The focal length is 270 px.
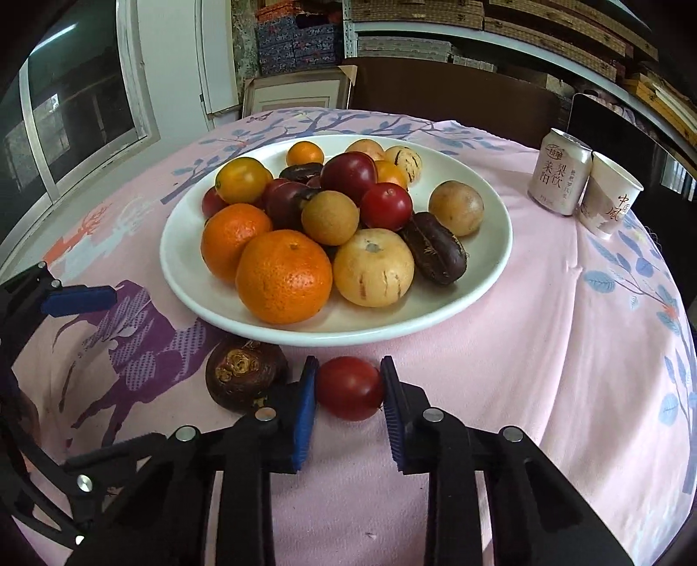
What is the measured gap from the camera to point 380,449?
0.342 ft

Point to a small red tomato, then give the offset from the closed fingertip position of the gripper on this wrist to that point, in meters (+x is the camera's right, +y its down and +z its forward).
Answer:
(349, 390), offset (-0.001, 0.000, -0.028)

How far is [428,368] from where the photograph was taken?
128 mm

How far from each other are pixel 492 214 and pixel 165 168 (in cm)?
48.0

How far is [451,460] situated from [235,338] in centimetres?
10.7

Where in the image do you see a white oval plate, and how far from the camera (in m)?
[492,266], 0.127 m

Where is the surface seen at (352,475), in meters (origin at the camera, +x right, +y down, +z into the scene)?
(0.001, 0.077, 0.097)

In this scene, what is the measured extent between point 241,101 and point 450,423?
1.66m

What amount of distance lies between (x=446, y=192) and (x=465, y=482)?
0.541ft

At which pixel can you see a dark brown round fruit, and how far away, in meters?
(244, 377), 0.108 meters

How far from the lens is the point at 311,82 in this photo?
2.988 ft

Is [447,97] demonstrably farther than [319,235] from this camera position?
Yes

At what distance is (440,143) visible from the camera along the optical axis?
0.33m

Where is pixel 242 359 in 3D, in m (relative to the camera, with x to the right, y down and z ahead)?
(-0.049, 0.029, 0.113)

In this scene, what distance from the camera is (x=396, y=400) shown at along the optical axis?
89 millimetres

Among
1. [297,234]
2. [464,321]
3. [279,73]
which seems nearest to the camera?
[297,234]

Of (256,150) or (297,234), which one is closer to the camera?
(297,234)

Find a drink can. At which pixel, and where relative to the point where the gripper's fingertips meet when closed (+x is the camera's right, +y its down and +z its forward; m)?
(560,174), offset (0.218, -0.164, 0.064)

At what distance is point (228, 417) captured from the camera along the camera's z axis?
0.11 meters

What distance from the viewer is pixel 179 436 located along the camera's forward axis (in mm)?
62

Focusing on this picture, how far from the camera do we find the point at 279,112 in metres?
0.49

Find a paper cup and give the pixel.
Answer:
(608, 203)
